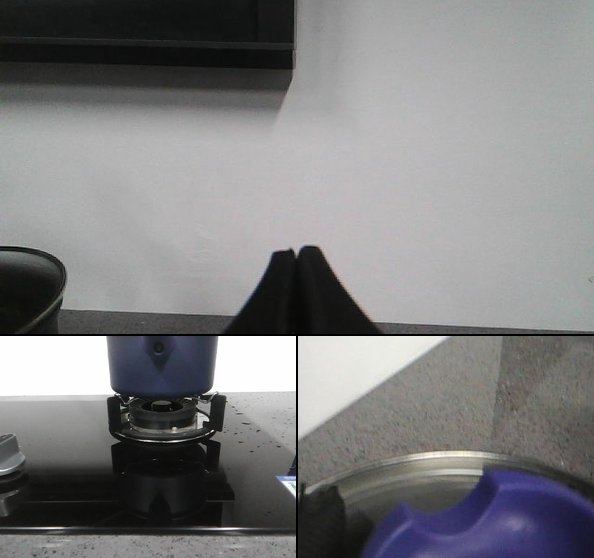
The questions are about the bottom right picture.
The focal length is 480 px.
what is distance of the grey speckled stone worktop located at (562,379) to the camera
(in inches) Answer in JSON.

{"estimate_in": 21.6}

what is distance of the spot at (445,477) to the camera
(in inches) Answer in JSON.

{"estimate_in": 8.0}

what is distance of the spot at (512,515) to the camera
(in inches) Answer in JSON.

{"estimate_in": 4.3}

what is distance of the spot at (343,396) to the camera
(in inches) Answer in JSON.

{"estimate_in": 18.8}

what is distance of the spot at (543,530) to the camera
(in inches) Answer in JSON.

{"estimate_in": 4.2}

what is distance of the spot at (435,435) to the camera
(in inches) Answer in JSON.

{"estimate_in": 18.0}

